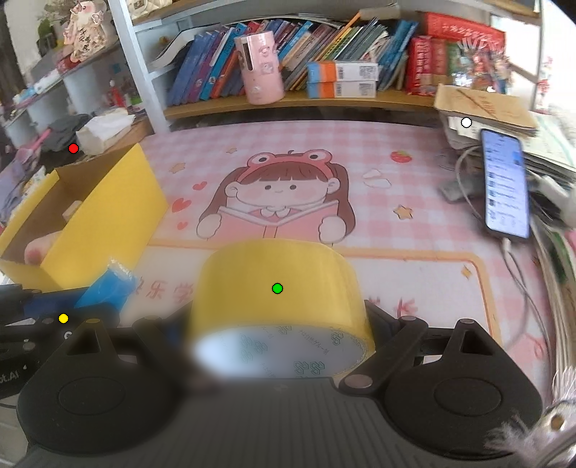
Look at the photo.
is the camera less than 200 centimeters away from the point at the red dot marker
Yes
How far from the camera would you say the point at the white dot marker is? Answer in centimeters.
30.1
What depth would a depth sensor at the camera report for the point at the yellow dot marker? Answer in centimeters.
10.7
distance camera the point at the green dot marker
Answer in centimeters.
9.2
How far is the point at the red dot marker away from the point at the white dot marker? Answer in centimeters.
103.9
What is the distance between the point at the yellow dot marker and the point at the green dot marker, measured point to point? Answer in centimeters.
12.1
